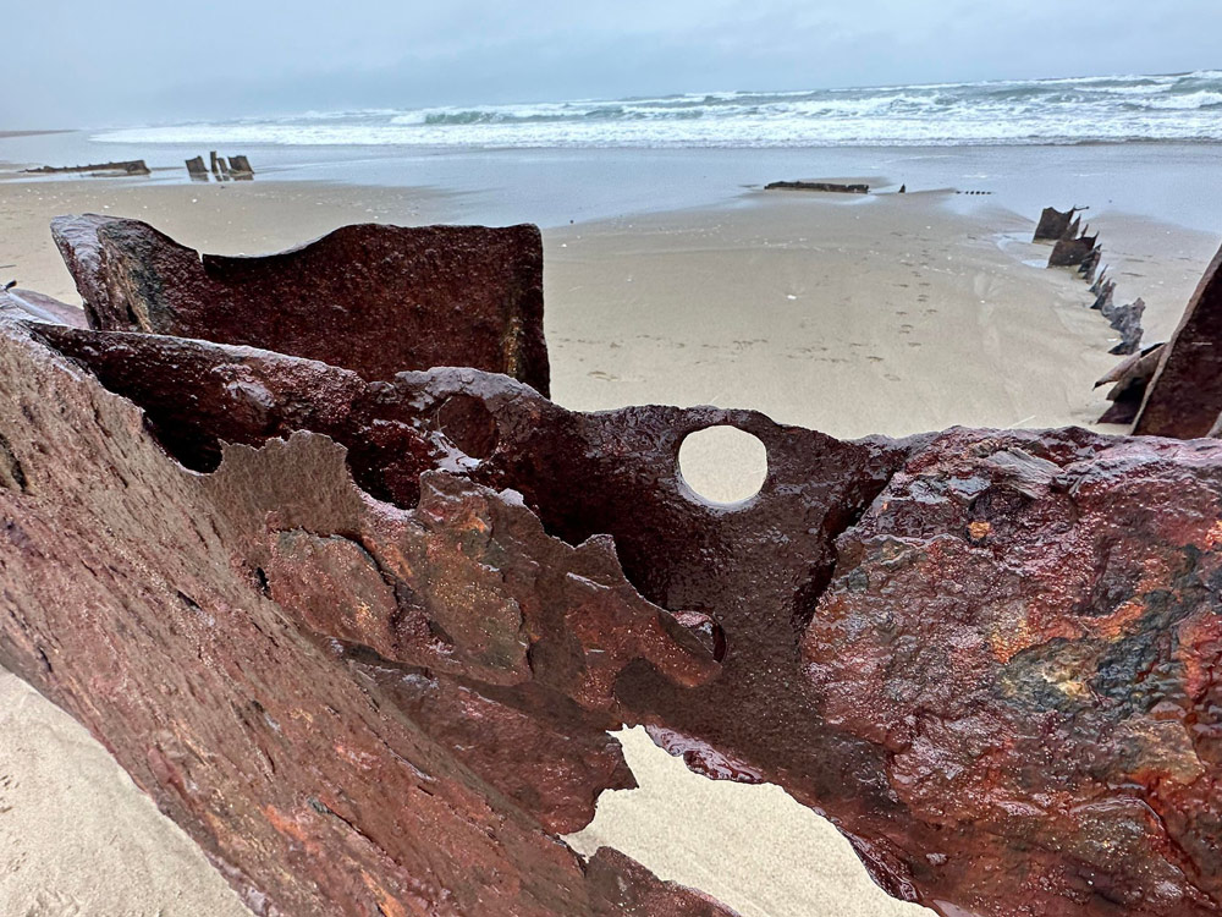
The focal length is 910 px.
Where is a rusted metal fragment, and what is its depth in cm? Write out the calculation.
Pixel: (326, 292)
Edges: (73, 274), (539, 311)
Apparent size = √((539 - 73)² + (311 - 274)²) = 467 px
Real size ≈ 70.0 cm
Depth = focal length × real size / apparent size = 910 × 70.0 / 467 = 136.4 cm
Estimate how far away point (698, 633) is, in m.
0.761
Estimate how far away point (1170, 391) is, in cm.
156.4
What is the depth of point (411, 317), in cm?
141.2
